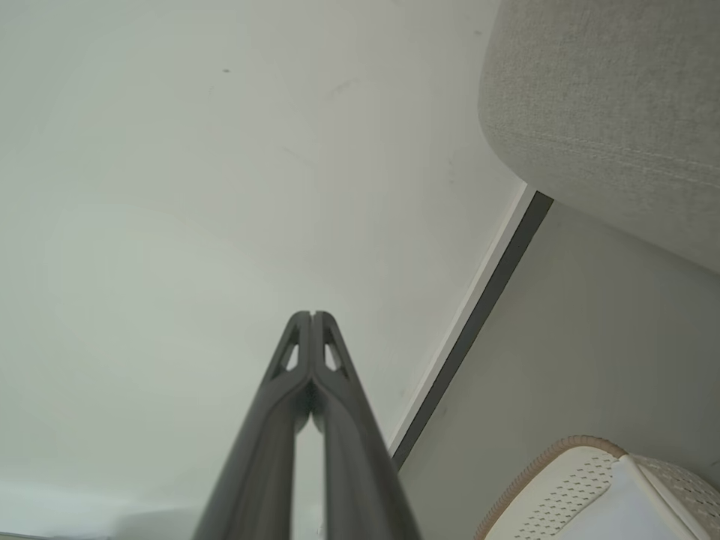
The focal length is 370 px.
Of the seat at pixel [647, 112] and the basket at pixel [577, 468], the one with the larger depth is the basket.
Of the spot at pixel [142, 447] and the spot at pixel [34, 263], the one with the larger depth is the spot at pixel [142, 447].
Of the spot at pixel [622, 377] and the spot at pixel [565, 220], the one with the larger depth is the spot at pixel [565, 220].
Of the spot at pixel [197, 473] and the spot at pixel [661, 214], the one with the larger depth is the spot at pixel [197, 473].
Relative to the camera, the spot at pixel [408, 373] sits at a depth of 32.7 inches.
